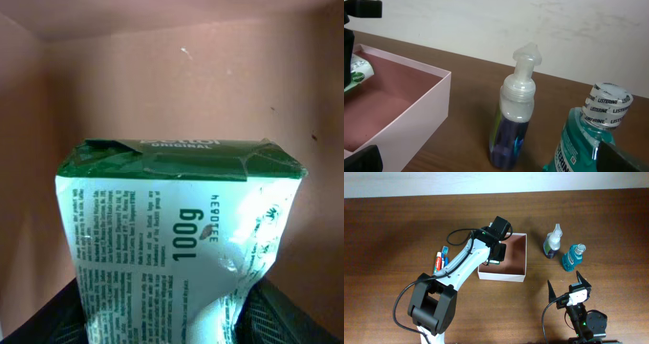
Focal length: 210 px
The lateral move that lines the hand up with the mouthwash bottle at (585, 157) is 9.0 cm to the right.
On the wrist cam picture, the mouthwash bottle at (585, 157) is away from where the fingers aim, vertically, by 6.3 cm down.
